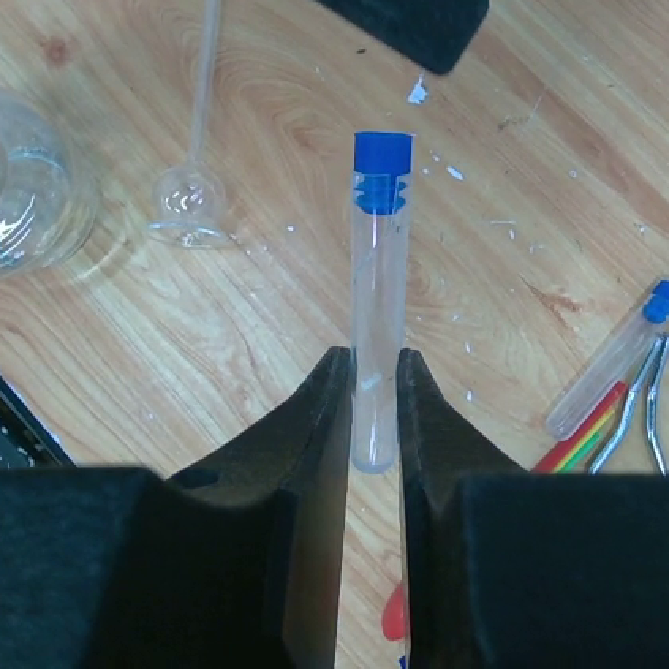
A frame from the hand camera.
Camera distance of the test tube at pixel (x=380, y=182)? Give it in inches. roughly 5.1 in
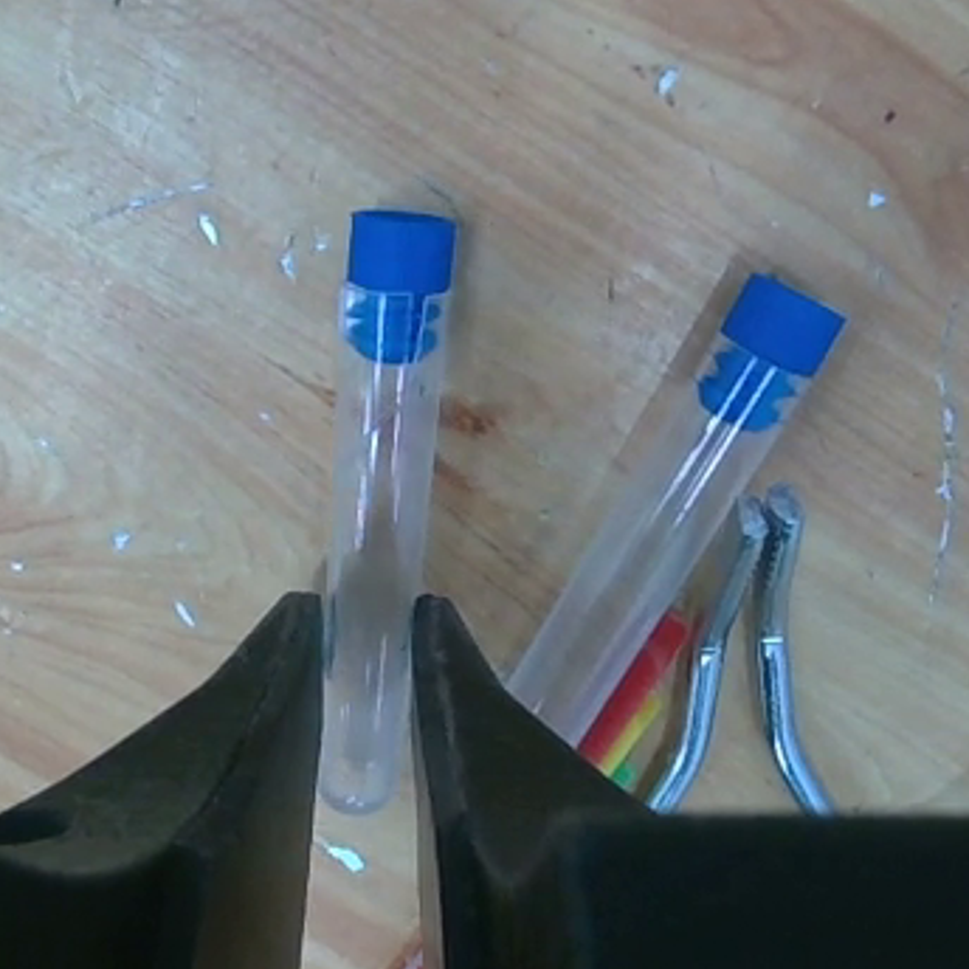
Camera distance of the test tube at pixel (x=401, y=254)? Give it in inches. roughly 5.1 in
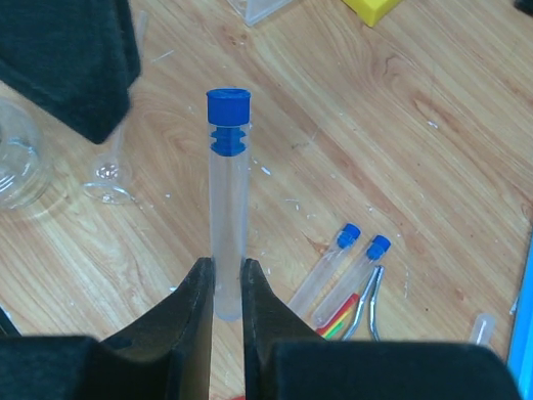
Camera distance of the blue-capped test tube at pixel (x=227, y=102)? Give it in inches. roughly 4.4 in
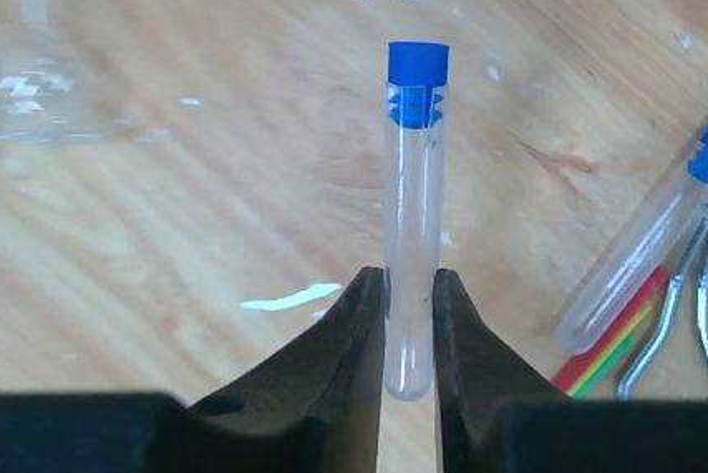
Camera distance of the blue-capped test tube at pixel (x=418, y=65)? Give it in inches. roughly 5.1 in
